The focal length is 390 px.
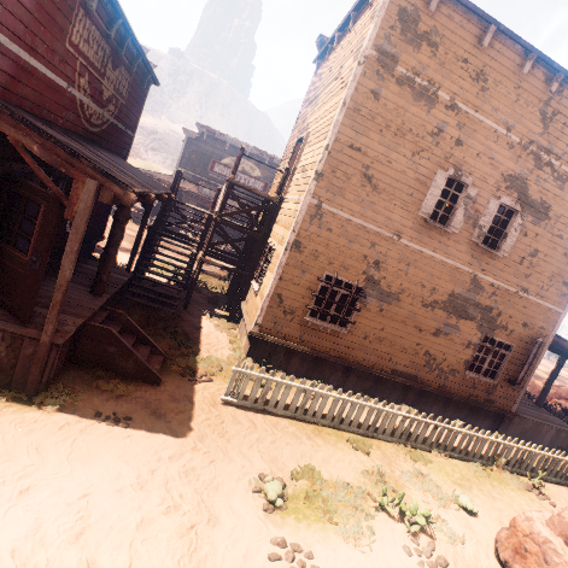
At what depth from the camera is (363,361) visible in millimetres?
11918

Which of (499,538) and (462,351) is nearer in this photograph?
(499,538)

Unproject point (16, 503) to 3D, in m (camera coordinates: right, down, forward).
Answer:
(-3.07, 2.54, 4.55)

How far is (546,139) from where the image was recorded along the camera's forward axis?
37.1ft

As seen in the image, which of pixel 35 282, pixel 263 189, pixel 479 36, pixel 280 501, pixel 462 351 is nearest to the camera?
pixel 280 501

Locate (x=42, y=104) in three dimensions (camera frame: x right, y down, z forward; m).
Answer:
(-4.47, -3.34, 7.63)

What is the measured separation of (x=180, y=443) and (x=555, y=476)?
37.9 ft

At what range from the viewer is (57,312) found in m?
6.16

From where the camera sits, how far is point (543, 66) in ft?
35.4

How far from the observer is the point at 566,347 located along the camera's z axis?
13.2 meters

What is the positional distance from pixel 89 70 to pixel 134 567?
31.9 ft

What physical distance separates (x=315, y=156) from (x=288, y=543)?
370 inches

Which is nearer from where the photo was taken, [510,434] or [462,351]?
[462,351]

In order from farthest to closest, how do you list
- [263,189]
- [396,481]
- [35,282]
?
[263,189] > [396,481] > [35,282]

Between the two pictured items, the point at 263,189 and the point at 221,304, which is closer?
the point at 221,304

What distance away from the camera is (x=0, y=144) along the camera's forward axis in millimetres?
6728

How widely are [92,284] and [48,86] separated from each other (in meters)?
4.33

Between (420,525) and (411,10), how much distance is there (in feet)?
38.9

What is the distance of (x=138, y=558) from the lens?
4.38 metres

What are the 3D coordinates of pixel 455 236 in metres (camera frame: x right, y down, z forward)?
(5.25, -1.42, 11.51)

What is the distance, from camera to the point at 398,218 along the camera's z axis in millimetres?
11095

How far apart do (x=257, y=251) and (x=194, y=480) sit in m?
9.08

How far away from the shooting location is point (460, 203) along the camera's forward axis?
1125 cm
